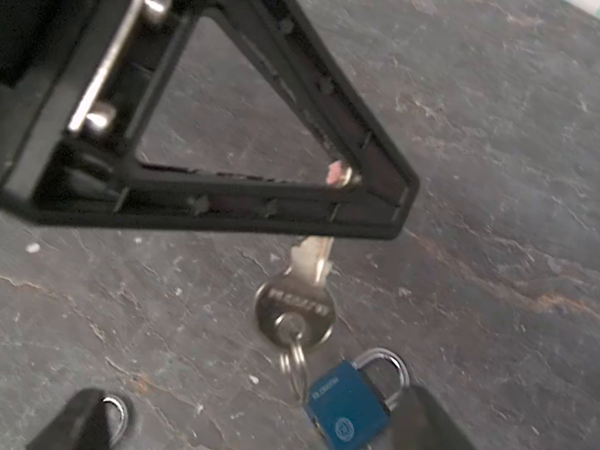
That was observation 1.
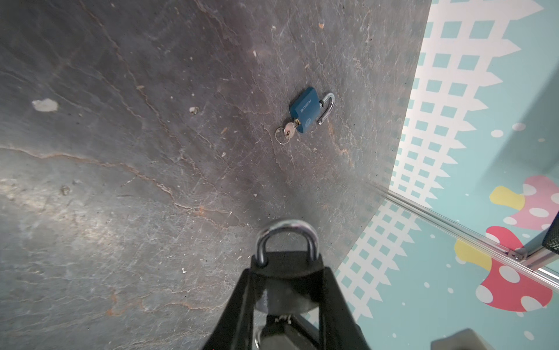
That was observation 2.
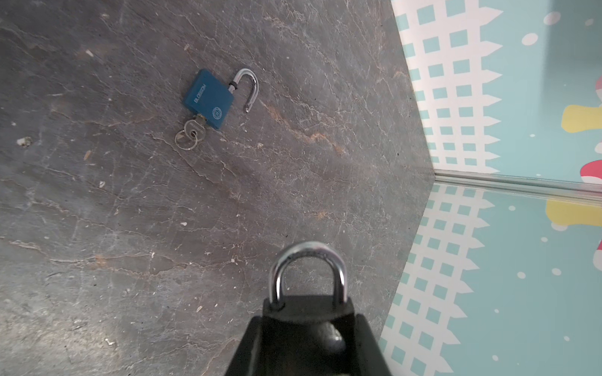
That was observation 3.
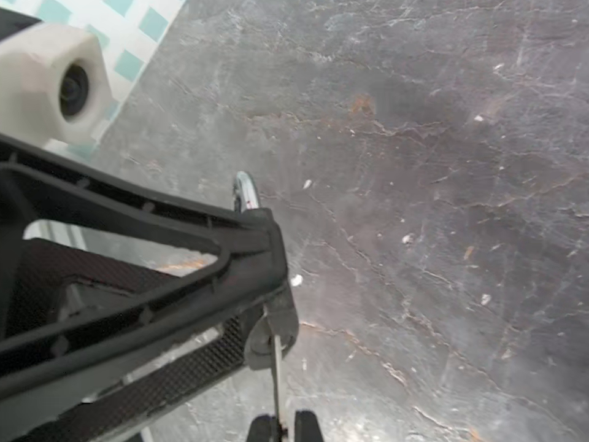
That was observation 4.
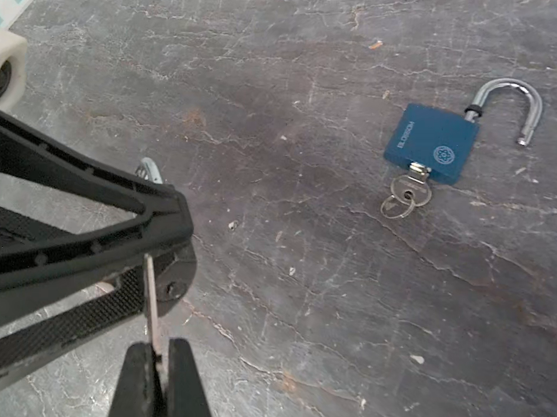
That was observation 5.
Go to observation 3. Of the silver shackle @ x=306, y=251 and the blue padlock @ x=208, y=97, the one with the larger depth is the blue padlock.
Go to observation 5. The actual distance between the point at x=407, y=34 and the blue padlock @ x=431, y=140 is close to 8.6 centimeters.
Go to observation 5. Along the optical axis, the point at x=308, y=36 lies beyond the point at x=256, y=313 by 5.6 centimeters.
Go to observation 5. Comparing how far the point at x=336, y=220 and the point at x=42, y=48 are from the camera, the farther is the point at x=42, y=48.
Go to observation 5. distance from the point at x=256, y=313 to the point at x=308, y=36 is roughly 19.7 centimeters
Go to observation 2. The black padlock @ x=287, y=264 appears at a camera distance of 8.8 centimeters.
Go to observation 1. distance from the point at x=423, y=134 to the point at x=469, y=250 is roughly 10.2 centimeters
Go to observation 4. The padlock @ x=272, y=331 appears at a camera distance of 10.1 centimeters.
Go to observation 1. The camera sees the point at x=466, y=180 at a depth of 41.4 centimeters.
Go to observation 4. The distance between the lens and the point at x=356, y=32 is 28.3 centimeters.
